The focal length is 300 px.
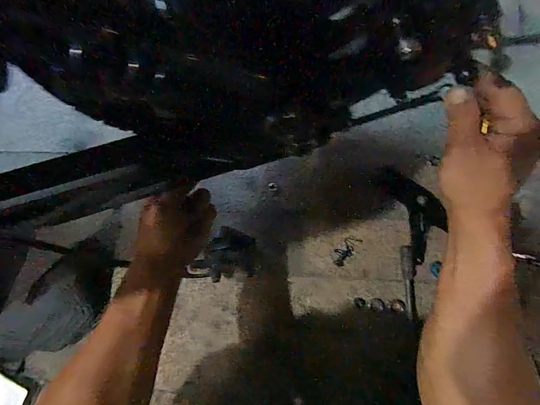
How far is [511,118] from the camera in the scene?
225mm

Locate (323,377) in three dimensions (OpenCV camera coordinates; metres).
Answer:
(0.083, 0.270, 0.462)

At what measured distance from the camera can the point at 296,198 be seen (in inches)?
19.72

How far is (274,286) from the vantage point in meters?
0.499

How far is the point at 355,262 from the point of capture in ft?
1.592

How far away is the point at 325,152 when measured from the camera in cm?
48.0

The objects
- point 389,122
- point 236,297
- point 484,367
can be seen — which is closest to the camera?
point 484,367

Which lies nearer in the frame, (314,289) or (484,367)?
(484,367)

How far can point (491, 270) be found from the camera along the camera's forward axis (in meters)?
0.242

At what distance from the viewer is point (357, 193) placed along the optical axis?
485mm

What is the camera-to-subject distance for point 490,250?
0.241 m

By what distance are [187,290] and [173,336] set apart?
0.077 meters

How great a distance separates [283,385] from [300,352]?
0.058 metres

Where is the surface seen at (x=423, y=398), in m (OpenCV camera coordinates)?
(0.140, 0.179, 0.273)

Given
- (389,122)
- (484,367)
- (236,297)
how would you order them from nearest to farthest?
(484,367)
(389,122)
(236,297)

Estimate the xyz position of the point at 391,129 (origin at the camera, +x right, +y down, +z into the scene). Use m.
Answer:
(0.184, -0.111, 0.453)

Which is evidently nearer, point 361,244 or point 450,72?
point 450,72

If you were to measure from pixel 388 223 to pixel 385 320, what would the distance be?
0.152 meters

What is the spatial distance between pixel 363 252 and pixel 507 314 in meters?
0.247

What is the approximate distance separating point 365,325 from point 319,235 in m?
0.156

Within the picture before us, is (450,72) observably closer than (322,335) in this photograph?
Yes

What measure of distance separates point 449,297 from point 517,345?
0.055 m

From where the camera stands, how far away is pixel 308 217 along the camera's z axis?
50.0 cm
